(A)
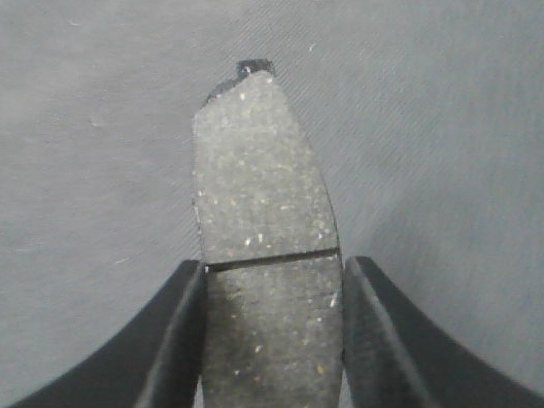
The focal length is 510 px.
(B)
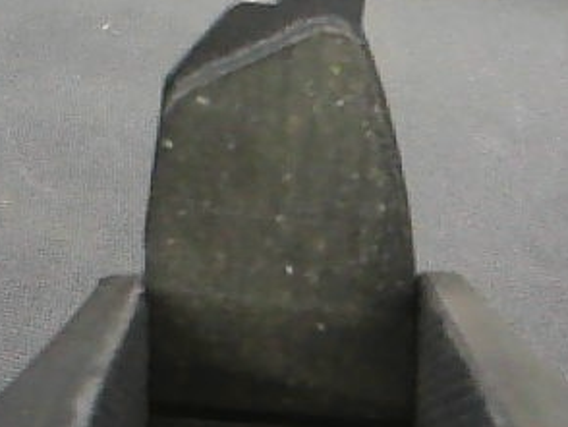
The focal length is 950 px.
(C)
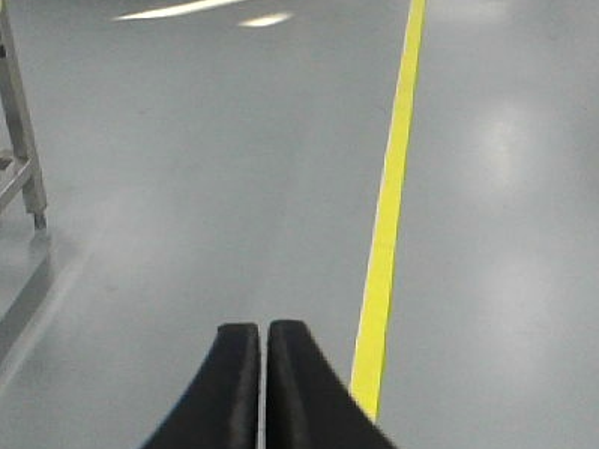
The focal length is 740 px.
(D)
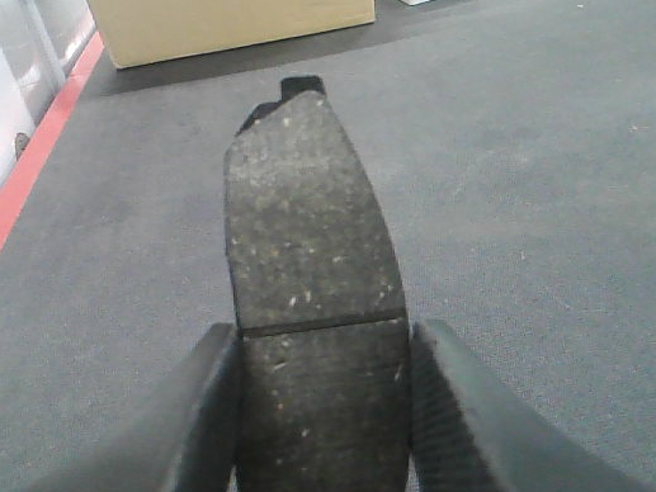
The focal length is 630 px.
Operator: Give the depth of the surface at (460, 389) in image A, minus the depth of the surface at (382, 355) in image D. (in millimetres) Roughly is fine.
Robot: -52 mm
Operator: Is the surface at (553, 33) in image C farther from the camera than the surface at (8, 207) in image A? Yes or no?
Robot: Yes
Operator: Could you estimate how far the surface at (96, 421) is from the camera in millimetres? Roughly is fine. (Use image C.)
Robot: 1310 mm
